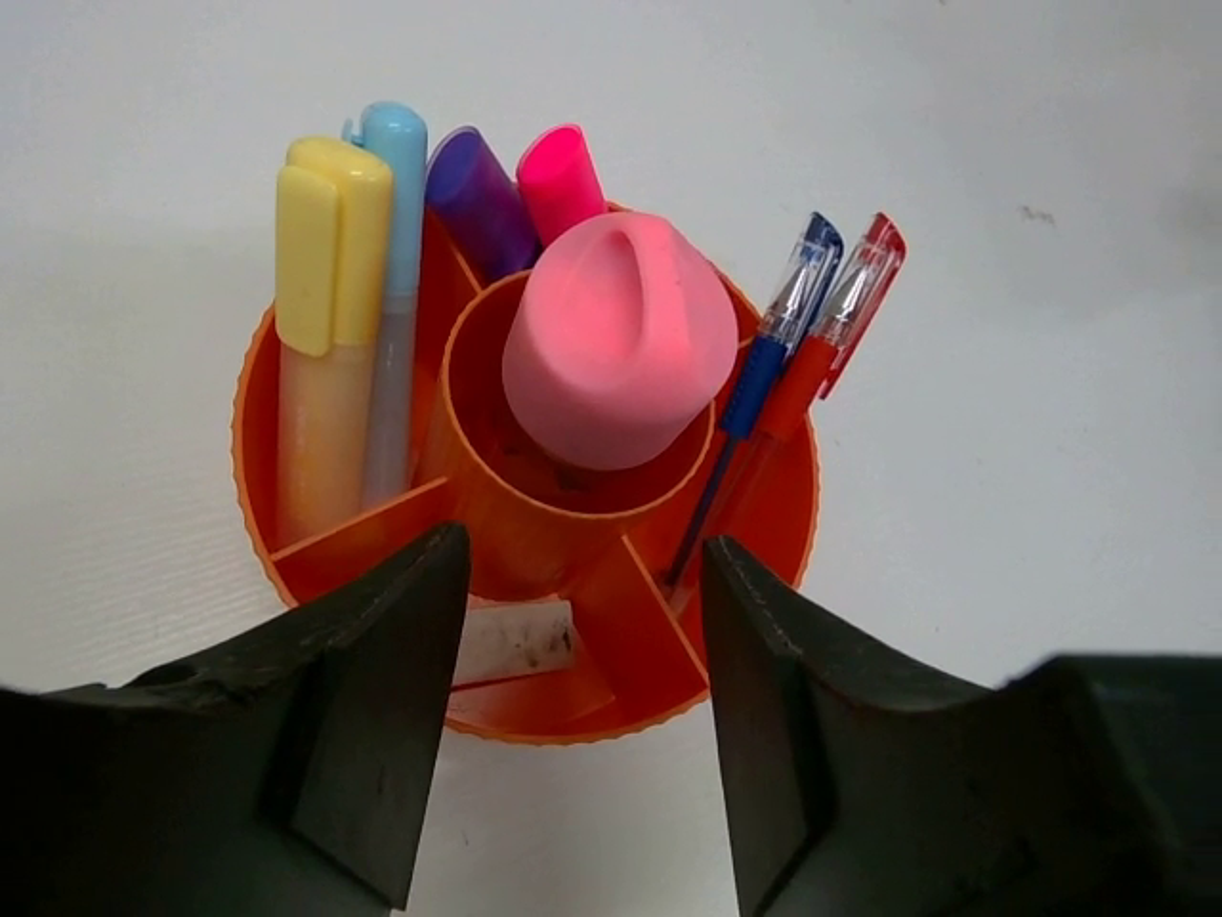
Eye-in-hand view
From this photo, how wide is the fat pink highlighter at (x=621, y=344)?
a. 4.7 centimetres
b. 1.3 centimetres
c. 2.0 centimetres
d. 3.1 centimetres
a
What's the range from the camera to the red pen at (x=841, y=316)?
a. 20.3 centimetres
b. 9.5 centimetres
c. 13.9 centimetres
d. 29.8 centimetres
a
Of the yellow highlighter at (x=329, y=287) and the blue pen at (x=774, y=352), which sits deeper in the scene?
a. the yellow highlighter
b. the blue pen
b
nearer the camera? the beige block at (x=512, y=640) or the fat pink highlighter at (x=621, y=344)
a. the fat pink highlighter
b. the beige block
a
